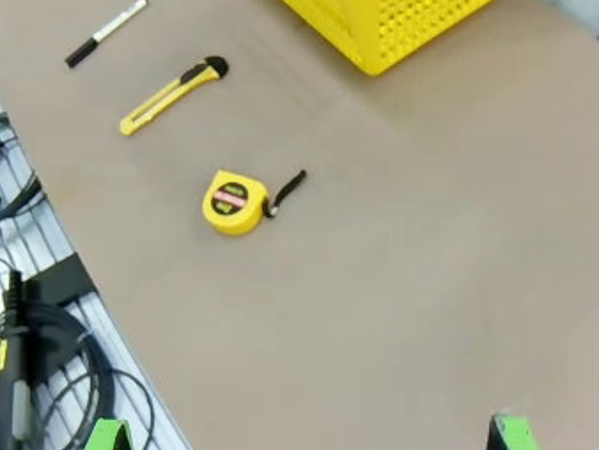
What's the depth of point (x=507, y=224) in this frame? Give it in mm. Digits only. 580
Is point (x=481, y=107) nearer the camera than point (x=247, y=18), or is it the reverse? point (x=481, y=107)
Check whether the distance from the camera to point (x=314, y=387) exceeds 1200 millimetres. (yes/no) No.
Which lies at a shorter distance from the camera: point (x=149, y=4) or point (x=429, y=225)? point (x=429, y=225)
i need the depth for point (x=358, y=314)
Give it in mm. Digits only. 571
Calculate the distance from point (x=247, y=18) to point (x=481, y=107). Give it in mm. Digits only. 311
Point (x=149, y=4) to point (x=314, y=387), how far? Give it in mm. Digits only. 558
